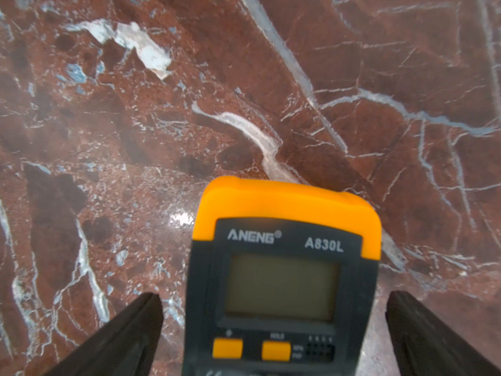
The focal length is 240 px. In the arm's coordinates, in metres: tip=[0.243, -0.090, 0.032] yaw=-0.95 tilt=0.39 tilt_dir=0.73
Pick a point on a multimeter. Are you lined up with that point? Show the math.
Multimeter: pixel (282, 271)
Spot straight below the gripper: (273, 303)
Offset right in the image ≈ 0.004 m
Offset up in the image ≈ 0.017 m
Image right, in the arm's axes = (cos(yaw), sin(yaw)) = (cos(-0.95), sin(-0.95)) = (0.582, -0.813)
Image up, in the arm's axes = (-sin(yaw), cos(yaw)) = (0.813, 0.582)
Move = offset right * image right + offset up * image up = 0.004 * (0.582, -0.813) + 0.017 * (0.813, 0.582) = (0.016, 0.007) m
Target = tip + move = (0.243, -0.090) + (0.016, 0.007) = (0.259, -0.083) m
Length of the move = sqrt(0.016^2 + 0.007^2) = 0.017 m
Lined up (within 0.02 m)? 0.017 < 0.02, so yes
